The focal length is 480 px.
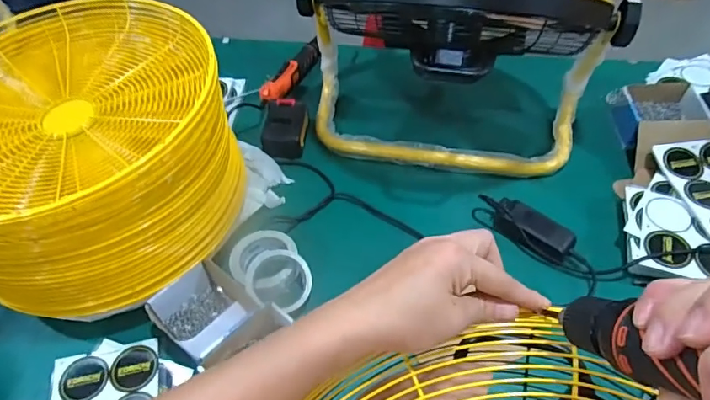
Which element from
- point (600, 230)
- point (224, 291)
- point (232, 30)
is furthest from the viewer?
point (232, 30)

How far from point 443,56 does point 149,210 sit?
1.602 feet

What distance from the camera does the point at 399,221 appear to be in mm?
832

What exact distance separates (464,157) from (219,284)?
479 millimetres

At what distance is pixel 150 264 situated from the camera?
66.9cm

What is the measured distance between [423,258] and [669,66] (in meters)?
1.028

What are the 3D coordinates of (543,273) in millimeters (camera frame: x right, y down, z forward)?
(314, 124, 798)

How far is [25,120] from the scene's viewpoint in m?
0.665

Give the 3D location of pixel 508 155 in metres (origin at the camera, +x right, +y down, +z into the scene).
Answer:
(0.277, -0.078, 0.880)

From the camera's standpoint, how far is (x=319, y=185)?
883 millimetres

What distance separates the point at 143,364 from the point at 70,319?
0.128 meters

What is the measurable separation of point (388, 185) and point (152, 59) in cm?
43.4

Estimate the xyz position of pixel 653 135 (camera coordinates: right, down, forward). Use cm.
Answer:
(52.9, -11.2, 86.7)

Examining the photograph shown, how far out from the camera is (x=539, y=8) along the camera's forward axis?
0.706 metres

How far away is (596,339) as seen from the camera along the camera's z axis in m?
0.246

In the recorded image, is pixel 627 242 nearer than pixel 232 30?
Yes

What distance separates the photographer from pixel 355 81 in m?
1.042

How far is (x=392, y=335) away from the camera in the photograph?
10.79 inches

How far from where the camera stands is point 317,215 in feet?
2.739

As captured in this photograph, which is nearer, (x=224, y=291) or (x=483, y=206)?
(x=224, y=291)

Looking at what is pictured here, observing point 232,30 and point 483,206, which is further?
point 232,30

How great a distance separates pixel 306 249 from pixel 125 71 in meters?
0.382

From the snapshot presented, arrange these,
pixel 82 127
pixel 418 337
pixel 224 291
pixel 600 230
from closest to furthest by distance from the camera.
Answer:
1. pixel 418 337
2. pixel 82 127
3. pixel 224 291
4. pixel 600 230
